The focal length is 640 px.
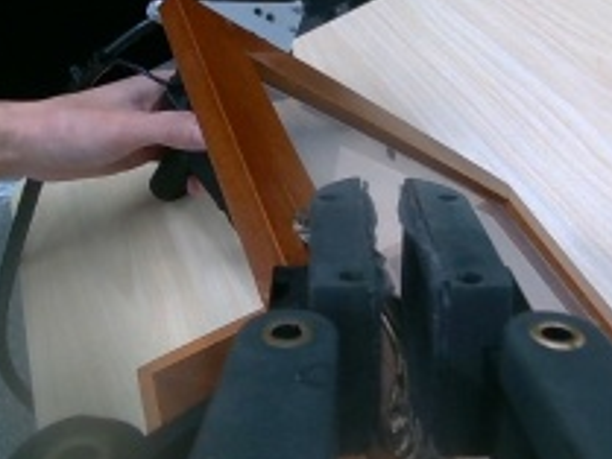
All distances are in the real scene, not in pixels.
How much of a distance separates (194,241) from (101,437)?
37.0 centimetres

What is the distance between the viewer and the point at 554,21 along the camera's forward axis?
45.8 centimetres

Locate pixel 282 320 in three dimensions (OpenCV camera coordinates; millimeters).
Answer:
(-3, 11, 77)

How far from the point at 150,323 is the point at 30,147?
0.125 metres

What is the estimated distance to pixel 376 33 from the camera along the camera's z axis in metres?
0.508

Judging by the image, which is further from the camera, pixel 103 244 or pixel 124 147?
pixel 103 244

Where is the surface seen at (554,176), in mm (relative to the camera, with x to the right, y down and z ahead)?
(150, -32, 376)

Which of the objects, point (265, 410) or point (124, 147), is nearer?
point (265, 410)

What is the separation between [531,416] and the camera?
6.6 centimetres

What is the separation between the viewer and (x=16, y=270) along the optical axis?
467mm

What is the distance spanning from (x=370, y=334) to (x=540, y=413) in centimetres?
2.5

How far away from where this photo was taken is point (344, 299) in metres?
0.082

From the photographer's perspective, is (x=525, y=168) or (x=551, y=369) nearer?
(x=551, y=369)

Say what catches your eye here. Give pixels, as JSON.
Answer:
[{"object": "lifted lid", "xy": [238, 144]}]

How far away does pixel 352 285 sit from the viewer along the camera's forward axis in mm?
81

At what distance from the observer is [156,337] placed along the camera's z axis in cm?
38.9

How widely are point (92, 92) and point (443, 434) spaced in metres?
0.342

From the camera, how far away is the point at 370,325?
0.272 ft
